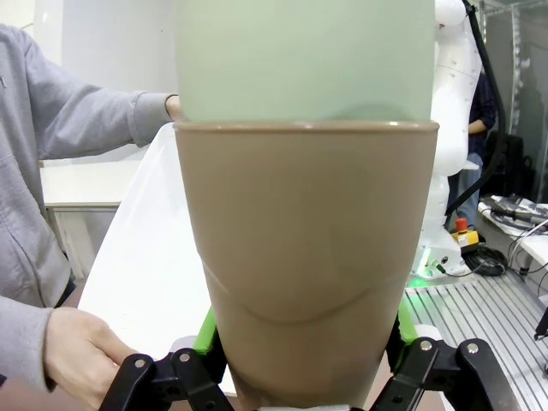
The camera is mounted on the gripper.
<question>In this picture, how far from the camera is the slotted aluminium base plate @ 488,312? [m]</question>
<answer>It's about 0.602 metres away.</answer>
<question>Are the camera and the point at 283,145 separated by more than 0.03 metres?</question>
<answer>Yep</answer>
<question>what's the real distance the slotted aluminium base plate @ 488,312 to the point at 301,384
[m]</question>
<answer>About 0.747 metres, straight-line.</answer>
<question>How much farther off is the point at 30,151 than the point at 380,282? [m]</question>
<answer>0.350 metres.</answer>
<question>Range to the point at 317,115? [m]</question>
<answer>Close to 0.065 metres.</answer>
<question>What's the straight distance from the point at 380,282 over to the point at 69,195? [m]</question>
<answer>They're about 1.289 metres apart.</answer>
